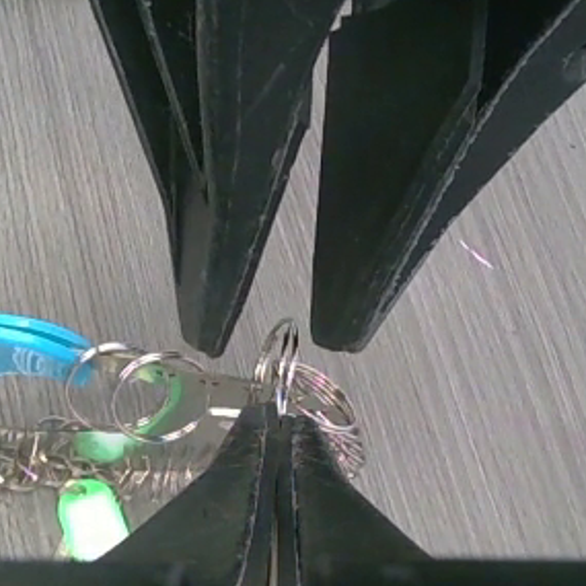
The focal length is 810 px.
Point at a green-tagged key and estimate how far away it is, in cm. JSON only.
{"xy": [93, 525], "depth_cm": 29.8}
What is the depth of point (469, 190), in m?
0.136
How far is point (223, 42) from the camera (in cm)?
10.0
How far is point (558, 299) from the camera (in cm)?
44.5
